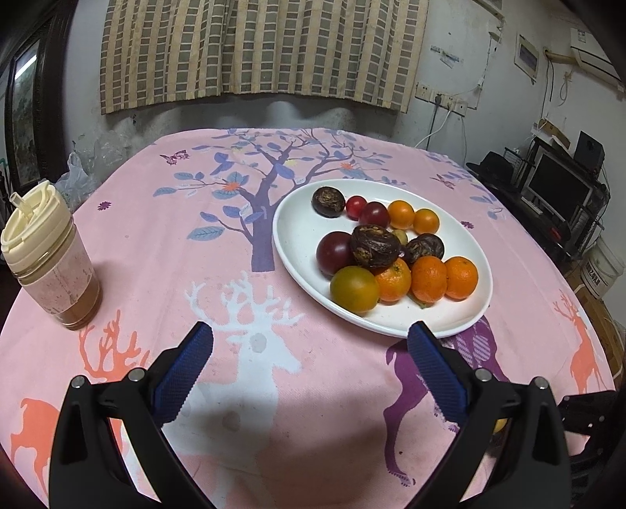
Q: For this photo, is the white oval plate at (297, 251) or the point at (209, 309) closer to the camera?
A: The point at (209, 309) is nearer the lens.
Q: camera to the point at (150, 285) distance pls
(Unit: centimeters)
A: It's about 19.5 centimeters away.
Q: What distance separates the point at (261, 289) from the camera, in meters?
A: 0.213 meters, roughly.
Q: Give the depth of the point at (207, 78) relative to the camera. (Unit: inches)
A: Close to 24.3 inches.
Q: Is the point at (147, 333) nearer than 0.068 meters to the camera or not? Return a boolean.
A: False
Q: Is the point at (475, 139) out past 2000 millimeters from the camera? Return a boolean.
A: False
